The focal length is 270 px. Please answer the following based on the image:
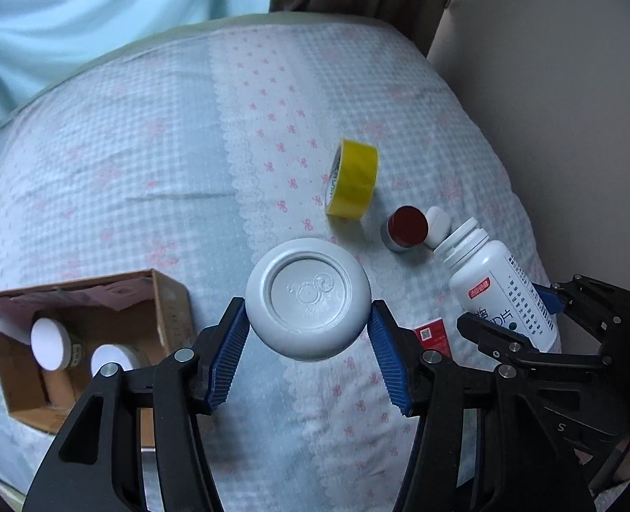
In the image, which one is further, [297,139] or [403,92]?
[403,92]

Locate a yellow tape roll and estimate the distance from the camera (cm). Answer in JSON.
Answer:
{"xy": [353, 184], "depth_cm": 27.3}

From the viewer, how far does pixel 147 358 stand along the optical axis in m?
0.26

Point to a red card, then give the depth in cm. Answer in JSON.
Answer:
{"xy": [432, 337], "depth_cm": 28.7}

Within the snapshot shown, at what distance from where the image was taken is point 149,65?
357 millimetres

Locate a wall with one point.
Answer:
(548,79)

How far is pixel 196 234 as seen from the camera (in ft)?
1.03

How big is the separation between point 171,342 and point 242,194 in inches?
8.14

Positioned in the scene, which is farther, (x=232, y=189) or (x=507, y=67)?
(x=507, y=67)

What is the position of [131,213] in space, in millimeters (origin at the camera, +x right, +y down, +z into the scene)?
(-251, -54, 300)

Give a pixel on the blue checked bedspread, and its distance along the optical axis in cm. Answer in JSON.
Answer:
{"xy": [134, 166], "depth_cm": 31.3}

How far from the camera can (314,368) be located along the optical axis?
0.30m

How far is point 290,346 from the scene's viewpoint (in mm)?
92

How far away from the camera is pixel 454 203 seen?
1.230ft

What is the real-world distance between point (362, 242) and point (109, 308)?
344mm

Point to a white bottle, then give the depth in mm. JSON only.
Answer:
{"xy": [309, 303], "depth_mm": 99}

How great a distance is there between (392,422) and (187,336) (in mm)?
267

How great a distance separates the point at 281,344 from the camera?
0.303ft

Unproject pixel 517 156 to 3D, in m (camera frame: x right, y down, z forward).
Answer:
(0.517, -0.241, 0.501)

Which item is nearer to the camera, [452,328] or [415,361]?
[415,361]

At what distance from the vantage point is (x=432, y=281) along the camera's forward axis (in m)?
0.34

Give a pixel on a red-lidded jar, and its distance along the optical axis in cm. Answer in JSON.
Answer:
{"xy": [404, 229], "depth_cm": 31.6}

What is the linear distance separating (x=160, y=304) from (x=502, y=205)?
527mm
